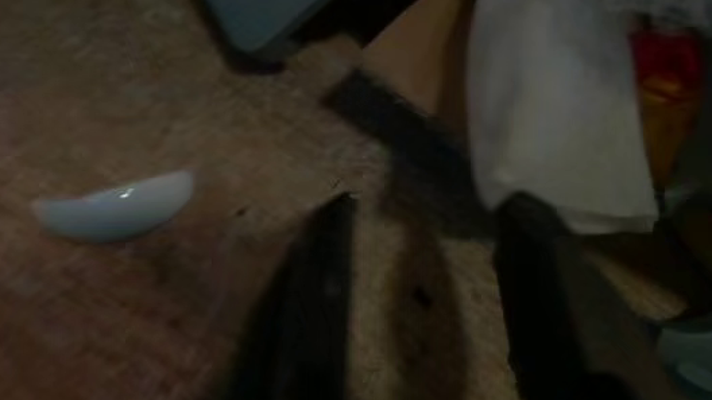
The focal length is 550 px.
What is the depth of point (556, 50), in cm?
11.1
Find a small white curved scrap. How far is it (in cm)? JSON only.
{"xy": [112, 208], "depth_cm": 13.0}
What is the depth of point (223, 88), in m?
0.155
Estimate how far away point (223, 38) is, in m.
0.166
